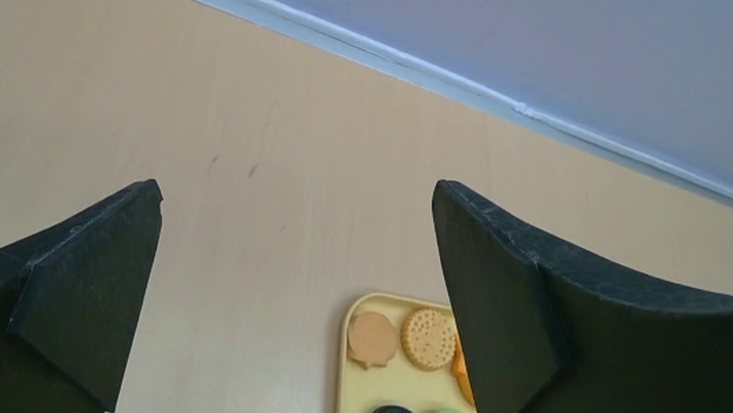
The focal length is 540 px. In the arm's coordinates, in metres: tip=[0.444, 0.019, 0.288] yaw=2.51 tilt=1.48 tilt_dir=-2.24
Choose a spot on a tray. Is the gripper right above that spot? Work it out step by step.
Tray: at (400, 384)
Spot straight below the gripper: (149, 359)
Gap right in the image: about 0.194 m
Gap up in the image: about -0.004 m
Image right, in the arm's axes = (cos(yaw), sin(yaw)) = (cos(2.51), sin(2.51)) = (-0.807, 0.590)
Image up, in the arm's axes = (-sin(yaw), cos(yaw)) = (-0.590, -0.807)
Move = gap right * image right + gap up * image up = 0.194 * (-0.807, 0.590) + (-0.004) * (-0.590, -0.807) = (-0.154, 0.118) m
New position = tip + move = (0.444, 0.019) + (-0.154, 0.118) = (0.290, 0.137) m
Distance to move = sqrt((-0.154)^2 + 0.118^2) = 0.194 m
Lined up (within 0.02 m)? 0.194 >= 0.02, so no
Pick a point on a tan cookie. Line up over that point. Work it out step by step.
Tan cookie: at (428, 331)
Spot straight below the gripper: (149, 359)
Gap right in the image: about 0.217 m
Gap up in the image: about 0.036 m
Image right, in the arm's axes = (cos(yaw), sin(yaw)) = (cos(2.51), sin(2.51)) = (-0.807, 0.590)
Image up, in the arm's axes = (-sin(yaw), cos(yaw)) = (-0.590, -0.807)
Move = gap right * image right + gap up * image up = 0.217 * (-0.807, 0.590) + 0.036 * (-0.590, -0.807) = (-0.196, 0.099) m
New position = tip + move = (0.444, 0.019) + (-0.196, 0.099) = (0.248, 0.118) m
Distance to move = sqrt((-0.196)^2 + 0.099^2) = 0.220 m
Lined up before moving (within 0.02 m)? 0.220 >= 0.02, so no
